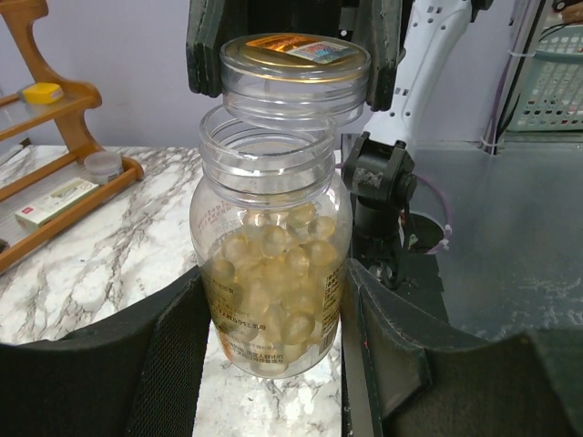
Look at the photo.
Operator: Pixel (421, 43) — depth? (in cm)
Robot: approx. 41.7 centimeters
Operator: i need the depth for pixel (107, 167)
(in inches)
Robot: approx. 24.3 inches
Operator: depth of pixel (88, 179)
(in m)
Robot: approx. 0.654 meters
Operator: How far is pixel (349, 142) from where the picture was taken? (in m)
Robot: approx. 0.751 meters
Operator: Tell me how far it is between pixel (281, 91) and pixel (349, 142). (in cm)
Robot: approx. 69.5 centimeters
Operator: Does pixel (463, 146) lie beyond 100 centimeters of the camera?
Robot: nope
